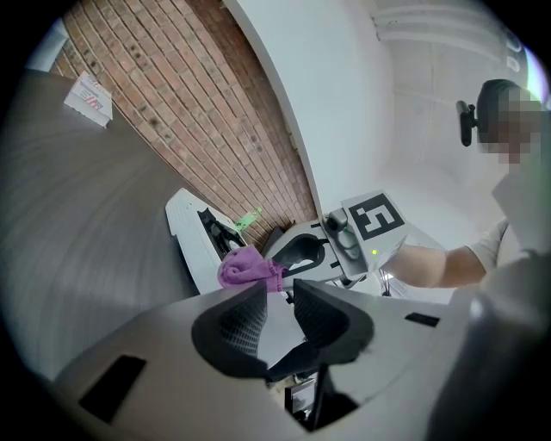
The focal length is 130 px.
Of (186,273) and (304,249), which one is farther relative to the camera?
(186,273)

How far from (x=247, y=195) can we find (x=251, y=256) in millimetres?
773

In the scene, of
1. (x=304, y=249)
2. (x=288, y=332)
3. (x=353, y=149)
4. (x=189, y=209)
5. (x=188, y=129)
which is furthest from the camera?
(x=353, y=149)

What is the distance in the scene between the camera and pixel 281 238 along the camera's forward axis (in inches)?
7.83

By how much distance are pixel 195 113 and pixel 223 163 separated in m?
0.299

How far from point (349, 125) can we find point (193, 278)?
1.280 m

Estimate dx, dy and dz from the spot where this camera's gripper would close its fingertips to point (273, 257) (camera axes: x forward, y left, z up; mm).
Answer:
(72, 14, -2)

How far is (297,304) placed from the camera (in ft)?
0.338

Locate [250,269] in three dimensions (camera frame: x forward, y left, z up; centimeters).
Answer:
(14.1, 3.0, -5.8)

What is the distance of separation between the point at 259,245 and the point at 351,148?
4.110 ft

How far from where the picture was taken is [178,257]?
0.242 metres

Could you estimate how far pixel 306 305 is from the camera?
3.62 inches

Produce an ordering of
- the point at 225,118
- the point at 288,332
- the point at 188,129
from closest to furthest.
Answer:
the point at 288,332 < the point at 188,129 < the point at 225,118

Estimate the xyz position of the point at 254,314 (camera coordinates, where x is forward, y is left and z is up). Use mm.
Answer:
(91, 19, -79)

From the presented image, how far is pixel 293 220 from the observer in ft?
4.364

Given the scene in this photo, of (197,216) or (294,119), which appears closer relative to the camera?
(197,216)

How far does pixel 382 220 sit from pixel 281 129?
83.9 cm

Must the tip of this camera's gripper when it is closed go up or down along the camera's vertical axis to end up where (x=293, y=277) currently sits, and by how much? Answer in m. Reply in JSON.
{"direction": "down", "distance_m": 0.023}

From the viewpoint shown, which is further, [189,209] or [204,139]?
[204,139]

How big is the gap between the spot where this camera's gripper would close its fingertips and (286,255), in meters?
0.085

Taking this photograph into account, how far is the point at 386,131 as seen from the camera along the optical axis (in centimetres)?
118.9

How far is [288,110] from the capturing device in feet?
1.951

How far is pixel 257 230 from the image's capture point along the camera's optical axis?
1.121 m

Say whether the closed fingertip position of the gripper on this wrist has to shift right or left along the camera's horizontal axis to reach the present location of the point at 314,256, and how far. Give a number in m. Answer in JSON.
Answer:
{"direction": "right", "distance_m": 0.051}

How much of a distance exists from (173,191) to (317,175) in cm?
90.6

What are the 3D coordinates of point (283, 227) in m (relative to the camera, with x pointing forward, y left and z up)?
(1.309, -0.060, -0.097)

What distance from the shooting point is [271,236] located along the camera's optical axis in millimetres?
1090
